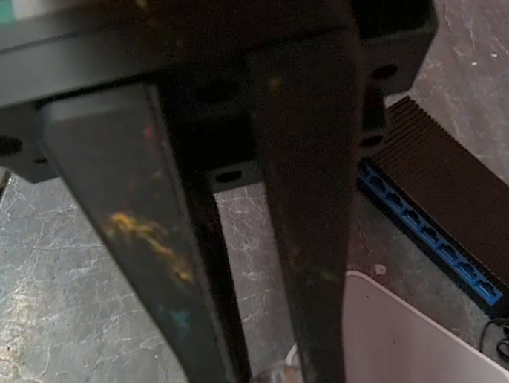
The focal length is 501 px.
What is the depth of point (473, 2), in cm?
48.8
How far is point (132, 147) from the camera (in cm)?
8.3
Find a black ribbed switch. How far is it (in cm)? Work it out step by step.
Location: (471, 211)
Edges: (418, 248), (489, 168)
Size in the image = √((489 − 418)² + (248 − 168)²) = 107 px
True size ≈ 7.0 cm
Depth = focal length × true size / size in the image = 501 × 7.0 / 107 = 32.8 cm
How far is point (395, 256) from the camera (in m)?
0.306
